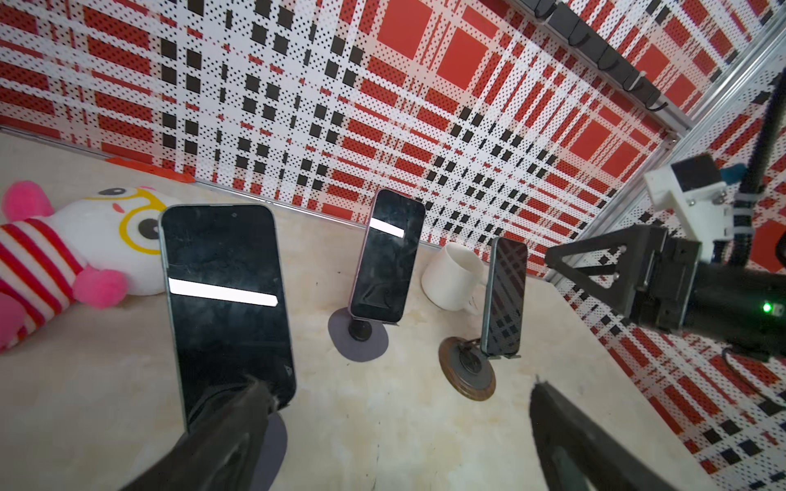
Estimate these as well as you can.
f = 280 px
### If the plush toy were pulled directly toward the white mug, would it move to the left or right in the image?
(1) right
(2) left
1

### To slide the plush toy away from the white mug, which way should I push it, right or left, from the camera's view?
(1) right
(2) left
2

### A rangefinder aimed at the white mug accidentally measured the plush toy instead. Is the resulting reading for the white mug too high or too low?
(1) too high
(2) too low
2

